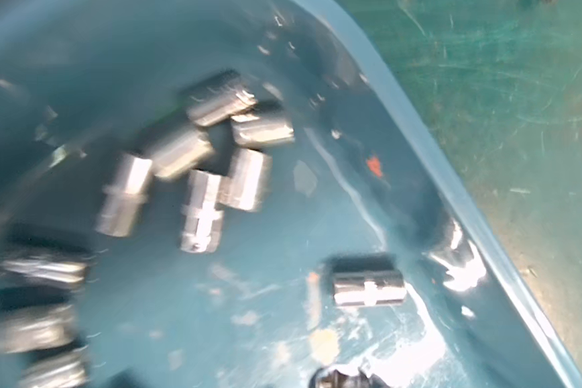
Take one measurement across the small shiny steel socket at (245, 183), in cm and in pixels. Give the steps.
Actual size ≈ 2.0 cm
Opposite edges: (239, 209), (254, 150)
Size in the image = √((254 − 239)² + (209 − 150)²) = 61 px
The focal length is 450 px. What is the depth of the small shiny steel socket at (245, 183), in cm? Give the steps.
Distance = focal length × actual size / size in the image = 450 × 2.0 / 61 = 14.8 cm
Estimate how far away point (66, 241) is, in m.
0.15
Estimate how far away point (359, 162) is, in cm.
16.0
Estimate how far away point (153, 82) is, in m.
0.16
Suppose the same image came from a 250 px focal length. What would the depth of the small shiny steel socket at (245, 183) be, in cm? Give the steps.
Distance = focal length × actual size / size in the image = 250 × 2.0 / 61 = 8.2 cm
